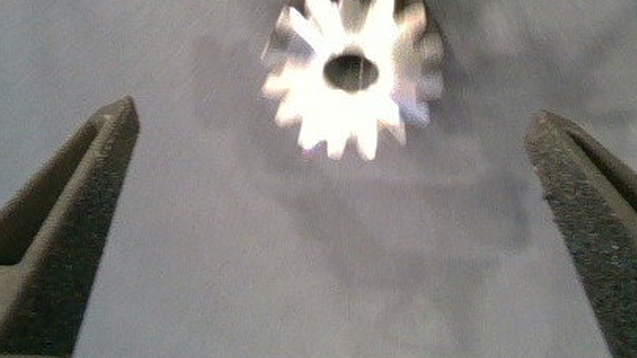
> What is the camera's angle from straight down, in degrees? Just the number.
34
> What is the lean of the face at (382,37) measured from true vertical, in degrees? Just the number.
89
